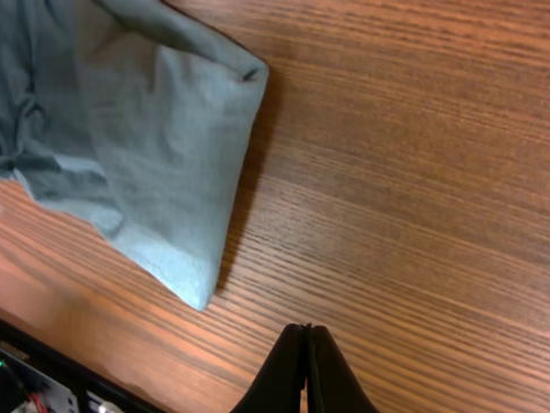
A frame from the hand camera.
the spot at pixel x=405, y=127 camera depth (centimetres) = 17.1
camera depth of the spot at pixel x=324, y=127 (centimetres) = 18.9
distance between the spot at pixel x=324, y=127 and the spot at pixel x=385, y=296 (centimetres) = 10.1
